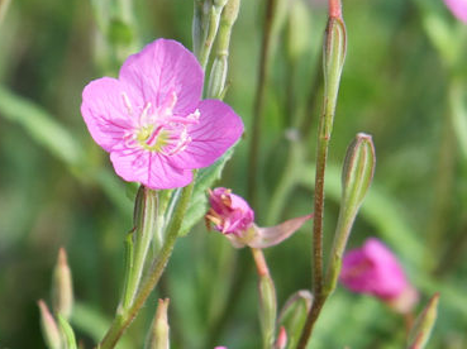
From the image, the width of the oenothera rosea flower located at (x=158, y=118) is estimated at 0.014 m.
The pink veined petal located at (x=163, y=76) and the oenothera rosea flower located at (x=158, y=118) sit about 0.004 m from each other.
